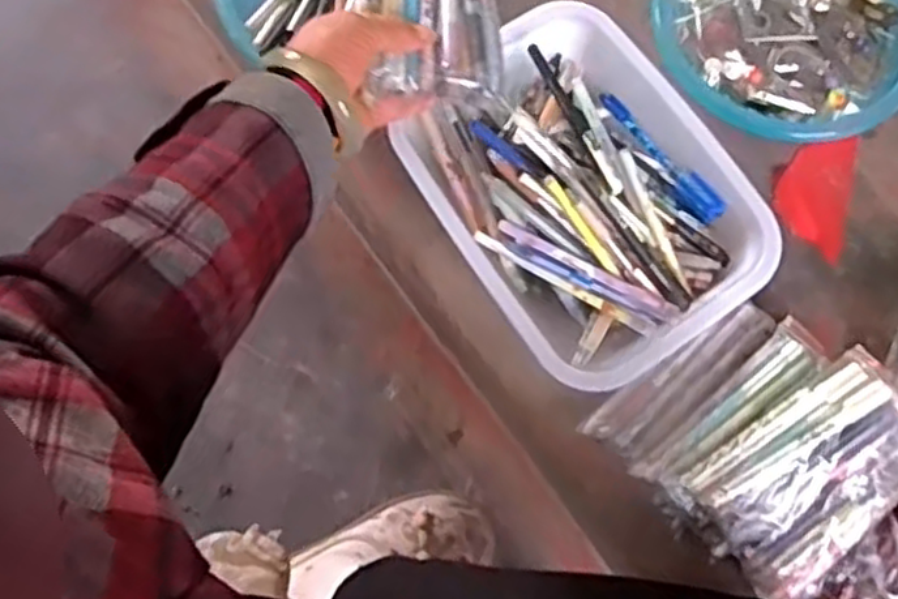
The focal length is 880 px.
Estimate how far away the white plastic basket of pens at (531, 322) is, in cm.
70.0
